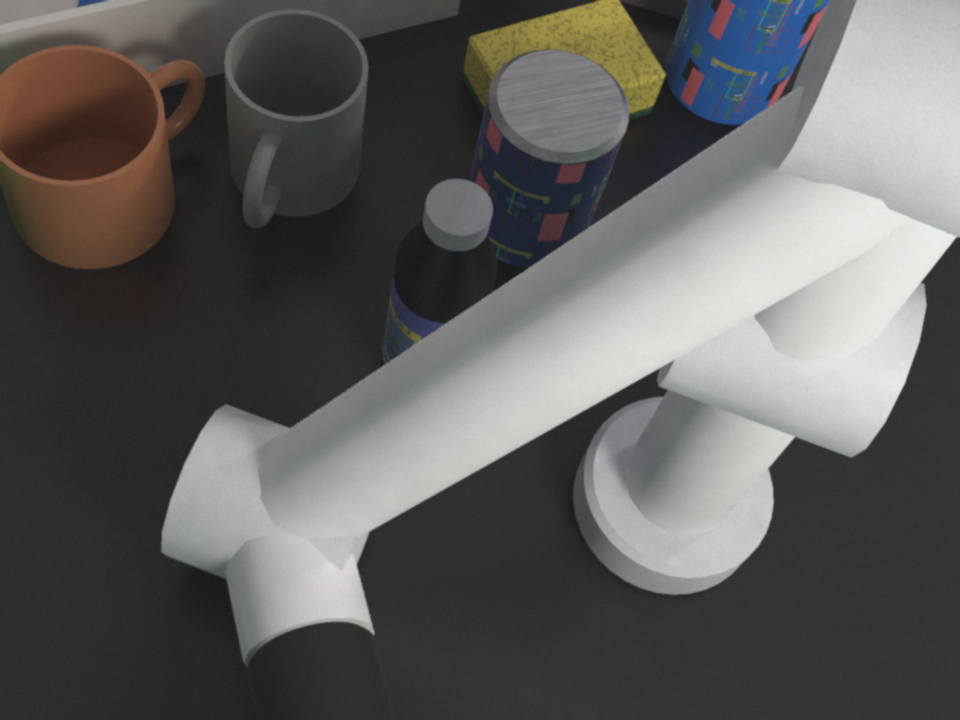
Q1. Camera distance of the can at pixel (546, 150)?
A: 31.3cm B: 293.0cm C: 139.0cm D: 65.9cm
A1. D

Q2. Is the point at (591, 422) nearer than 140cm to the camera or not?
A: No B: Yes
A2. B

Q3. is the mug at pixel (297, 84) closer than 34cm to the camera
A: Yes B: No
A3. B

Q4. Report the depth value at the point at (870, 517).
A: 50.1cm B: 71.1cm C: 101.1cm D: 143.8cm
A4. B

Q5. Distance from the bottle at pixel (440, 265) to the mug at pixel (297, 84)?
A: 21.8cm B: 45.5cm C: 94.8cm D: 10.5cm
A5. A

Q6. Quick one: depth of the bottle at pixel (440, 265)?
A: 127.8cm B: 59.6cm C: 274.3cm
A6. B

